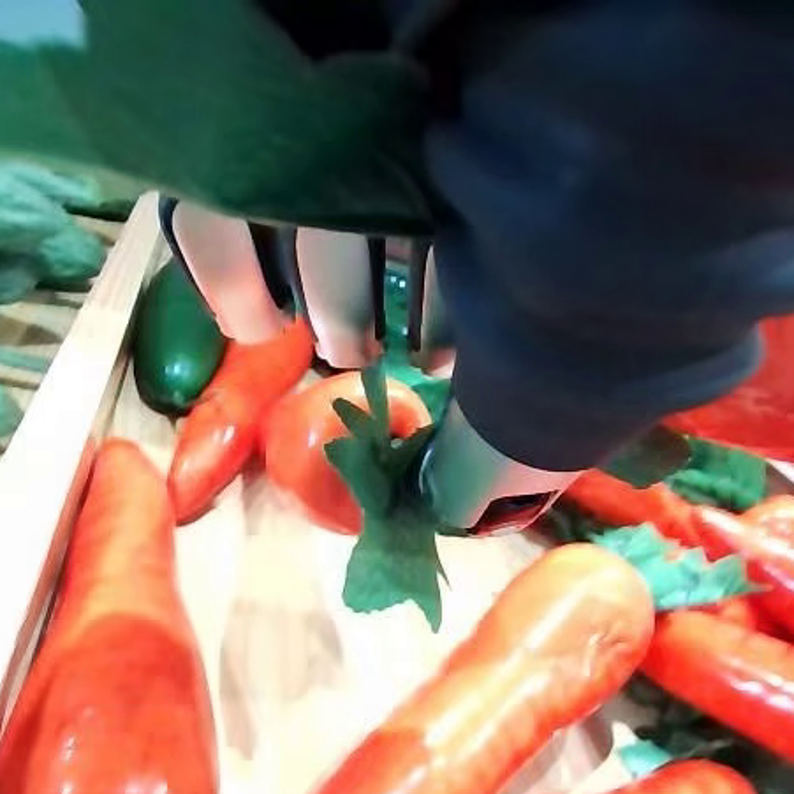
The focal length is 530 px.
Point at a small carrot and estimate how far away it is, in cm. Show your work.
Pixel: (219, 435)
Opposite edges: (202, 396), (258, 432)
Apparent span = sqrt((258 - 202)**2 + (432 - 396)**2) = 67 px
Physical span ~ 2.7 cm
Depth = focal length * physical span / apparent span = 530 * 2.7 / 67 = 21.4 cm
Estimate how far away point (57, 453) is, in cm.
13.2
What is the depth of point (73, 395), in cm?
15.3
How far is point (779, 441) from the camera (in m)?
0.102
